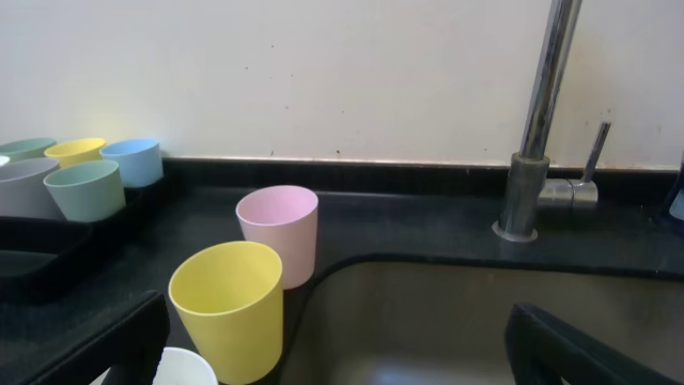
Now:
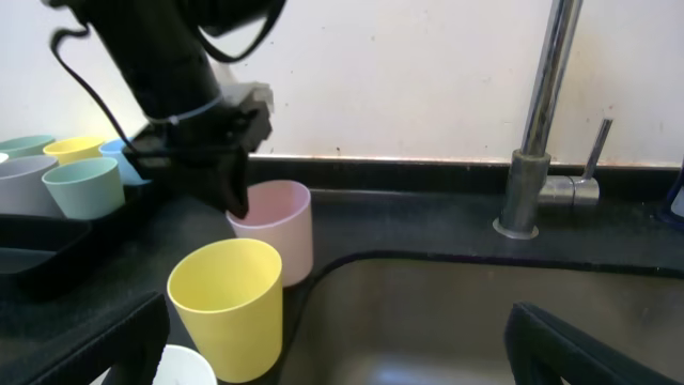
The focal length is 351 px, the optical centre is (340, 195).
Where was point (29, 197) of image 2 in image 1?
[30, 199]
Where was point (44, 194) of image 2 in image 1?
[45, 196]
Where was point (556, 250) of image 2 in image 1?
[555, 253]
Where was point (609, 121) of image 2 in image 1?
[608, 124]
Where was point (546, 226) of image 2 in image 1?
[545, 229]
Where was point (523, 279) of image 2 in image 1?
[522, 282]
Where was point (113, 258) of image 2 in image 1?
[114, 260]
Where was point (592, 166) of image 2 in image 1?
[591, 169]
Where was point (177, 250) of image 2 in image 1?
[178, 253]
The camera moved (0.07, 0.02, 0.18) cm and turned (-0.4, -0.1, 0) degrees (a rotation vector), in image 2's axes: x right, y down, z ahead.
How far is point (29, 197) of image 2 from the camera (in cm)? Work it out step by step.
In image 1: (30, 199)
Lens distortion: small
Without the rotation = (30, 199) rotated by (0.4, 0.1, 0) degrees = (31, 197)
Parallax in x = 31 − 29 = 2 px, too small to triangulate
Estimated depth ≈ 41.7 cm
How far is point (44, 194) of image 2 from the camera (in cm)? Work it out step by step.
In image 1: (45, 196)
Lens distortion: small
Without the rotation = (45, 196) rotated by (0.4, 0.1, 0) degrees = (46, 194)
Parallax in x = 46 − 44 = 2 px, too small to triangulate
Estimated depth ≈ 42.3 cm
